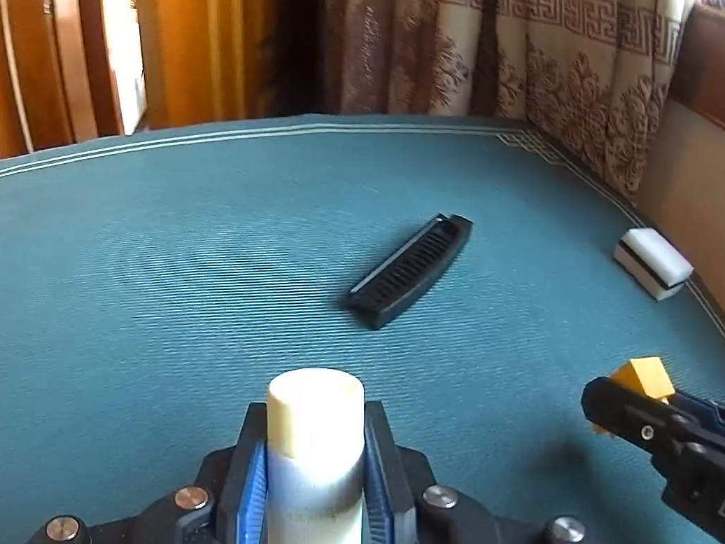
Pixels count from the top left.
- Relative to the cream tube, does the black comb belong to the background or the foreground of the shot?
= the background
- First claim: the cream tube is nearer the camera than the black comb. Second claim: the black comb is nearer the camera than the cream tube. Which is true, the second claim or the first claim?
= the first claim
